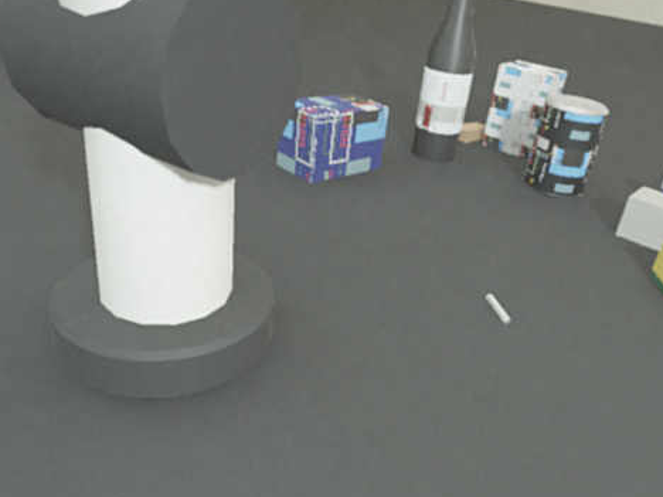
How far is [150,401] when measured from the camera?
13.79 inches

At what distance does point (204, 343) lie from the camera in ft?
1.14

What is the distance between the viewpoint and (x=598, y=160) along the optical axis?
859mm

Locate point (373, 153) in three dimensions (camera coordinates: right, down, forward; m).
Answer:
(0.051, -0.115, 0.713)

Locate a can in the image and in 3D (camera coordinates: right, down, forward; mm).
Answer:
(564, 146), at (272, -119, 674)

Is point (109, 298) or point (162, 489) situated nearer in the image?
point (162, 489)

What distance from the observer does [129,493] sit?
0.968 ft

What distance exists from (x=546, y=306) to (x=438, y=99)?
0.35m

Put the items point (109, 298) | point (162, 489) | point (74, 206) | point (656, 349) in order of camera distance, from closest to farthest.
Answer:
point (162, 489)
point (109, 298)
point (656, 349)
point (74, 206)

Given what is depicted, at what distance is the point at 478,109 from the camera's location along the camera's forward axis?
105.4 centimetres

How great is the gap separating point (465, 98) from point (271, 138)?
47.8 cm

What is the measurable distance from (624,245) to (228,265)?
0.43 m

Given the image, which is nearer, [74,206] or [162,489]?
[162,489]

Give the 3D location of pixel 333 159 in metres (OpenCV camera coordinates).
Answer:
(0.003, -0.102, 0.673)

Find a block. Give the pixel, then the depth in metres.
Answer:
(650, 218), 0.596 metres

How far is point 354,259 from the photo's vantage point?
52.2 centimetres

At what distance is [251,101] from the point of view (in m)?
0.31

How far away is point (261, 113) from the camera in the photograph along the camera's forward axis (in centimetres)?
32.0

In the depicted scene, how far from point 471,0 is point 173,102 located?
0.54 metres

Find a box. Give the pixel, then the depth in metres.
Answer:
(519, 105), 0.810 metres
